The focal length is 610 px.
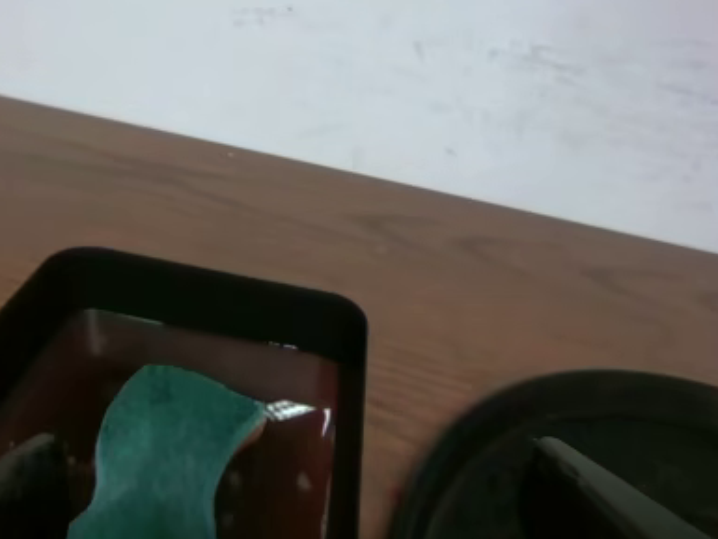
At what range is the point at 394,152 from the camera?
0.60 metres

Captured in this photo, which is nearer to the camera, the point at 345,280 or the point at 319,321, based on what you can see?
the point at 319,321

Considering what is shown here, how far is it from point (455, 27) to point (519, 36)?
0.178ft

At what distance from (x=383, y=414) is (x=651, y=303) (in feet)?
0.92

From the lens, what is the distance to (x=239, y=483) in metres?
0.28

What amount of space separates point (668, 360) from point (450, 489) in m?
0.22

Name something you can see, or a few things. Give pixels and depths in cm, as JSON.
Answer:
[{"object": "white wall", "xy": [442, 49], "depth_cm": 54.2}]

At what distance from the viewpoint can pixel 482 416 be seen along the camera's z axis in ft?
1.12

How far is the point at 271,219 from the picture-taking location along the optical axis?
506 millimetres

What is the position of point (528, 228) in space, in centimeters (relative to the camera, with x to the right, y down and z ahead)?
(15.7, -3.9, 58.5)

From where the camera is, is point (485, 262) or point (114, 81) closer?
point (485, 262)

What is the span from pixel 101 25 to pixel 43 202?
21.1 cm

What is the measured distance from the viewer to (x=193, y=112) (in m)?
0.60

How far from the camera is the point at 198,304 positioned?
1.176 feet

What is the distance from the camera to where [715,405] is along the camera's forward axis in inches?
15.23

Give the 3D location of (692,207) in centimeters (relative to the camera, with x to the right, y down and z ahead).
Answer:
(31.0, -5.8, 59.6)

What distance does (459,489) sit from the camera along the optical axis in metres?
0.31

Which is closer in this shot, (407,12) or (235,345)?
(235,345)
